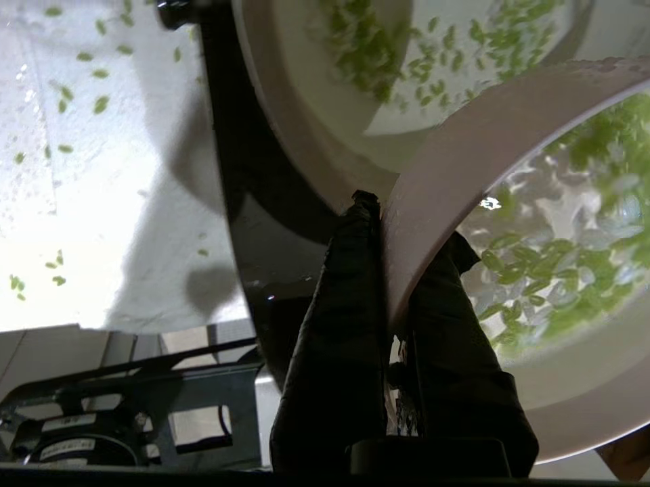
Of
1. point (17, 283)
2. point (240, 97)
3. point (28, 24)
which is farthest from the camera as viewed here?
point (17, 283)

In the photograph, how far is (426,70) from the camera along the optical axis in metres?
0.262

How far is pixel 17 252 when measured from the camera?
0.339m

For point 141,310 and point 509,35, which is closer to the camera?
point 509,35

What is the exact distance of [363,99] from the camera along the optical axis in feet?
0.850

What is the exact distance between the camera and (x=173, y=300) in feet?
1.269

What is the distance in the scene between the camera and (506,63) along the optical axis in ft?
0.866

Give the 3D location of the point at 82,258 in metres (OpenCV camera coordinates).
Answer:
(-0.188, 0.011, 0.347)

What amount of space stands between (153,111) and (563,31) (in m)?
0.262

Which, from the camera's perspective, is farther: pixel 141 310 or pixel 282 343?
pixel 141 310

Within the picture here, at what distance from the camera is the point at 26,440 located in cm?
38.1

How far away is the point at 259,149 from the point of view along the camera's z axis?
164mm

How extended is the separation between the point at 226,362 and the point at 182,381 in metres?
0.043

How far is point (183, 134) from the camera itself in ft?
1.022

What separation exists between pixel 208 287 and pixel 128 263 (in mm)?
67

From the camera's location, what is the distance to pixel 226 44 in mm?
141

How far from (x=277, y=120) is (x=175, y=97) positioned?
0.181 m

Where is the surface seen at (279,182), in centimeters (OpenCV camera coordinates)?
(-1.8, -2.4, 17.4)

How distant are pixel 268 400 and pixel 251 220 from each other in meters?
0.309

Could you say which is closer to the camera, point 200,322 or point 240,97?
point 240,97

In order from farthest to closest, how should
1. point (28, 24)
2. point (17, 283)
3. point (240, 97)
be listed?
point (17, 283)
point (28, 24)
point (240, 97)

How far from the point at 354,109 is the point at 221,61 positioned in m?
0.128

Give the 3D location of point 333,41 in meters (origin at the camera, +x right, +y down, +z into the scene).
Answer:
(0.005, -0.112, 0.244)
